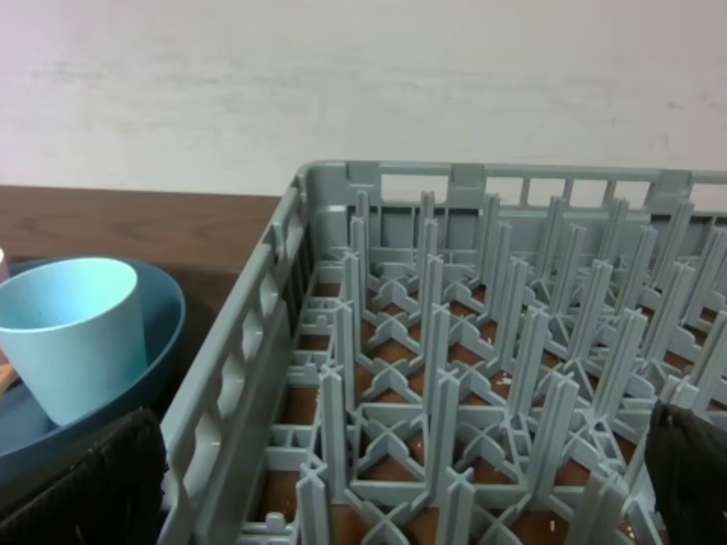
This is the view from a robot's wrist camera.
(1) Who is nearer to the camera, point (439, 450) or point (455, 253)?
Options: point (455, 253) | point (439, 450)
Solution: point (439, 450)
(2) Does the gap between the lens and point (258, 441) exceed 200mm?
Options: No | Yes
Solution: Yes
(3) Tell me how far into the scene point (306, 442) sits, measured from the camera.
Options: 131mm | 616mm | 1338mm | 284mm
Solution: 284mm
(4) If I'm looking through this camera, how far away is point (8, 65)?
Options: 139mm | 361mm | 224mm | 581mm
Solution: 581mm
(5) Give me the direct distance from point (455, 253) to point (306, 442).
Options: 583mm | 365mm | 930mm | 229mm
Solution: 229mm
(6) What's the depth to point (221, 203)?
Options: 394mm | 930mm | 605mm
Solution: 605mm
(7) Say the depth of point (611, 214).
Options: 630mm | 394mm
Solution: 394mm
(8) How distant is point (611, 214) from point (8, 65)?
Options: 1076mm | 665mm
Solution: 665mm
